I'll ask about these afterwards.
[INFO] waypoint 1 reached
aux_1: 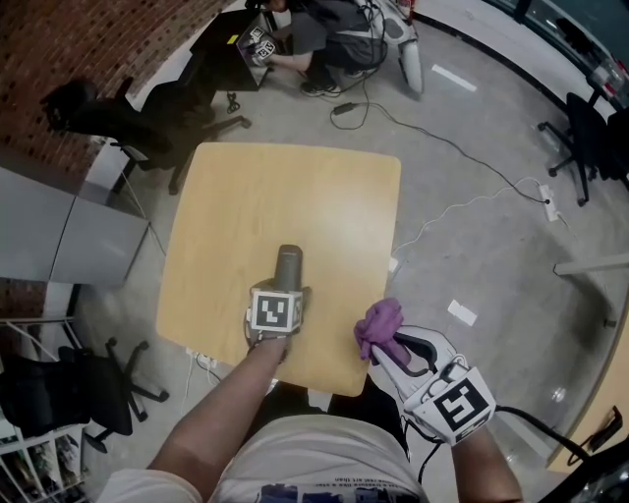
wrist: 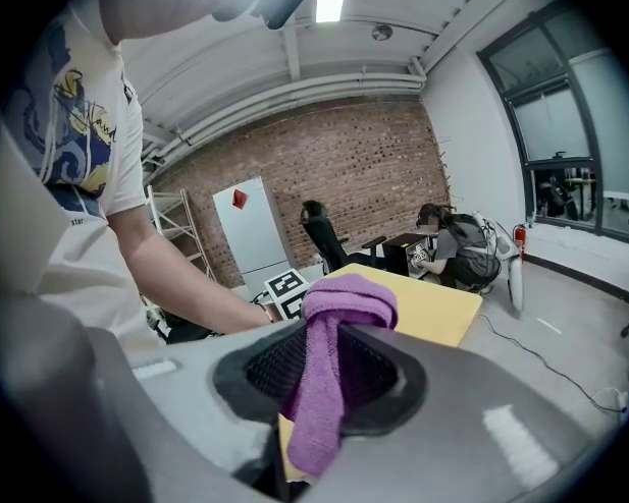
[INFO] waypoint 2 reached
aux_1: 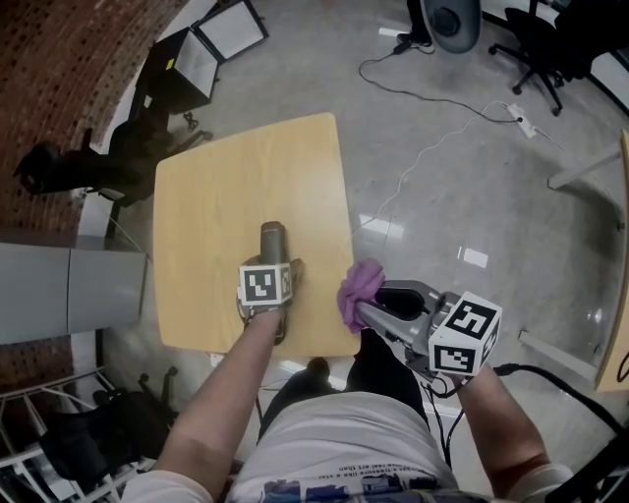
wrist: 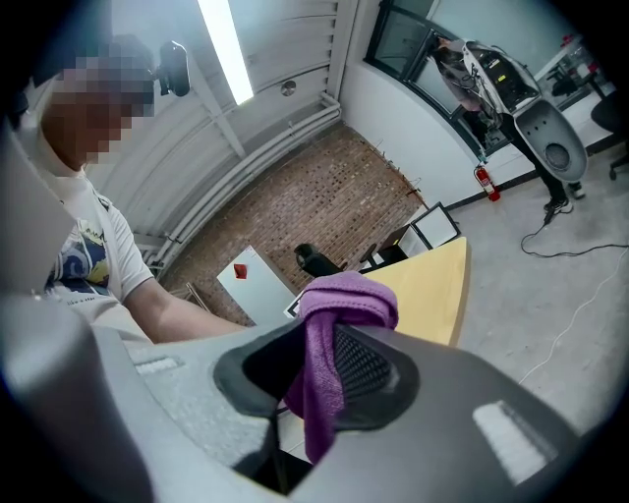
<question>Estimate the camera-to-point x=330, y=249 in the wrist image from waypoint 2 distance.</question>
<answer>Roughly 6.8 feet.</answer>
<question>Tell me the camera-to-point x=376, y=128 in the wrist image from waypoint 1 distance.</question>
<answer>Roughly 5.3 feet.</answer>
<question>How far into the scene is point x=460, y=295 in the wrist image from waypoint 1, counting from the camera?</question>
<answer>Roughly 1.0 feet.</answer>
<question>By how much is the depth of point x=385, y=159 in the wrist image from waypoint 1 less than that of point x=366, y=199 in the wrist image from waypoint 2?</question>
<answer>1.3 feet.</answer>
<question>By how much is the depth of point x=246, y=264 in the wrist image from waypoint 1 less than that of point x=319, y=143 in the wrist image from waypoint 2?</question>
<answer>2.4 feet.</answer>
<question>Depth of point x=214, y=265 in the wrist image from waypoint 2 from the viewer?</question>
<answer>Roughly 6.4 feet.</answer>
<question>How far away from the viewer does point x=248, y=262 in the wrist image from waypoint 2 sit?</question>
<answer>Roughly 4.6 feet.</answer>
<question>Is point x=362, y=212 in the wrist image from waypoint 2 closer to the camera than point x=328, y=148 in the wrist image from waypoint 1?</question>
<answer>No.</answer>
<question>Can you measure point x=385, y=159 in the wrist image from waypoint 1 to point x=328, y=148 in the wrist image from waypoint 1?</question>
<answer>Roughly 2.5 feet.</answer>
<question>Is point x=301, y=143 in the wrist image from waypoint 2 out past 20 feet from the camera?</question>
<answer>No.</answer>
